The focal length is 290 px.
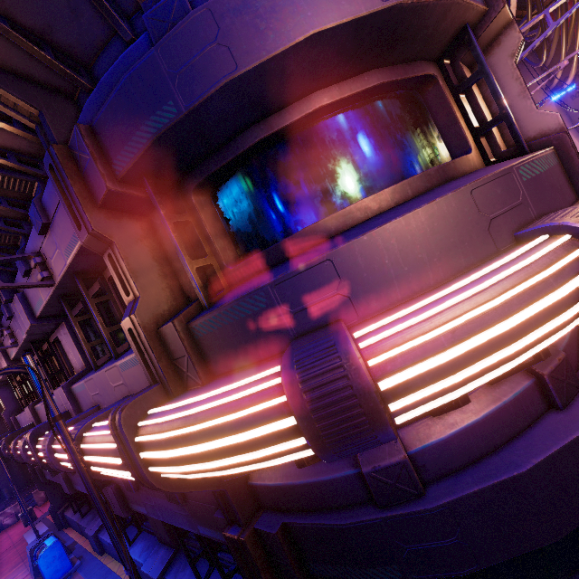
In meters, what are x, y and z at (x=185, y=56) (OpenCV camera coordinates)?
(-0.91, -2.03, 2.53)

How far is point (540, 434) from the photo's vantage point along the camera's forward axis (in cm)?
267

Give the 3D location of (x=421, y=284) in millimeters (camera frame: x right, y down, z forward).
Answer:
(1097, -41, 2412)

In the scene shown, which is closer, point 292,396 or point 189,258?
point 292,396

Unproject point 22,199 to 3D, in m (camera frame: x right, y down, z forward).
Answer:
(-4.47, -1.51, 4.84)

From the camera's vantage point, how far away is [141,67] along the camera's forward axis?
8.71 ft

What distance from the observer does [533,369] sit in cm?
289

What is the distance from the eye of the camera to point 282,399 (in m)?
2.00

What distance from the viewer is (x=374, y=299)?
2447 millimetres

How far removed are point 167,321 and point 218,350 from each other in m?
0.72

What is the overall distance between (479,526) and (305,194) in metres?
3.45

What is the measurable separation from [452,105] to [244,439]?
4.18 metres

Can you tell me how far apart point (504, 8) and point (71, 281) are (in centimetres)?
712

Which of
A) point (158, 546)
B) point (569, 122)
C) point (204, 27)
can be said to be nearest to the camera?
point (204, 27)

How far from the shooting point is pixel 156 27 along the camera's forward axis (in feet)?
8.71

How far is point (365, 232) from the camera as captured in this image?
2.46m

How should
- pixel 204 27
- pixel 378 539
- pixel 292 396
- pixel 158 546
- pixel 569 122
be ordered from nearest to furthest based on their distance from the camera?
pixel 292 396, pixel 204 27, pixel 378 539, pixel 158 546, pixel 569 122

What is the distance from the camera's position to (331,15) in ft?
7.93

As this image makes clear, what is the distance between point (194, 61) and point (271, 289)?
6.83ft

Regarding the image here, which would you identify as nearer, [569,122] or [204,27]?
[204,27]

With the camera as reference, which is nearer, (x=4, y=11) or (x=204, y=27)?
(x=204, y=27)

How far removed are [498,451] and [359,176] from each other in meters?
3.02

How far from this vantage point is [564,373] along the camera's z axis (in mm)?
2912
